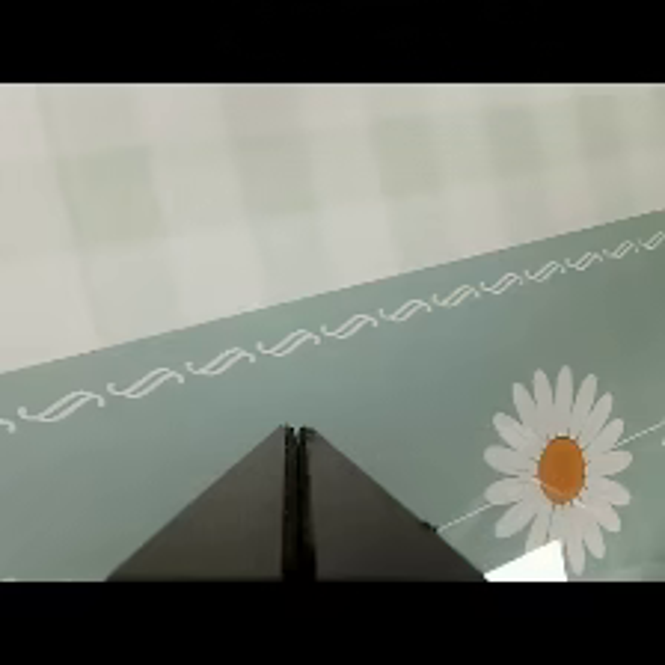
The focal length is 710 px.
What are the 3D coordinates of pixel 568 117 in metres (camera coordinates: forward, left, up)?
(0.428, -0.155, 0.136)

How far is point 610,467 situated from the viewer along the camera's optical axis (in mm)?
432

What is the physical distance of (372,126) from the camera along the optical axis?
0.358 meters

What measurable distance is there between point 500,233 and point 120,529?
0.254 meters

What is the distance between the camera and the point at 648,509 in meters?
0.447

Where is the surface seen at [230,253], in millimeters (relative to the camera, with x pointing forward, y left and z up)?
(317, 36, 40)

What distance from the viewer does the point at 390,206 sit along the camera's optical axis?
362 millimetres

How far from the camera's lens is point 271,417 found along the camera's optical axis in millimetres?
323

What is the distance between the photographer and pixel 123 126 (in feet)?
0.974

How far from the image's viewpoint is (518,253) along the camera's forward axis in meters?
0.404

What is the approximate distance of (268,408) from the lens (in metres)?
0.322

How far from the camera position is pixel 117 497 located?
0.943 feet

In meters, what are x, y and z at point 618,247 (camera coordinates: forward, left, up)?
(0.447, -0.194, 0.060)

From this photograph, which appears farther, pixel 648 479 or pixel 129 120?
pixel 648 479

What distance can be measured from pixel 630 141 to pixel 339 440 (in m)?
0.285

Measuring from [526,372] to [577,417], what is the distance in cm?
4.8

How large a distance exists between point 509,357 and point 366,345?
9.5 centimetres

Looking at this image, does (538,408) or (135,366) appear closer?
(135,366)

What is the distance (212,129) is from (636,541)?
1.147 ft

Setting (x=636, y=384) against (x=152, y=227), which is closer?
(x=152, y=227)

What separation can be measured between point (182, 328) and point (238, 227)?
0.174ft
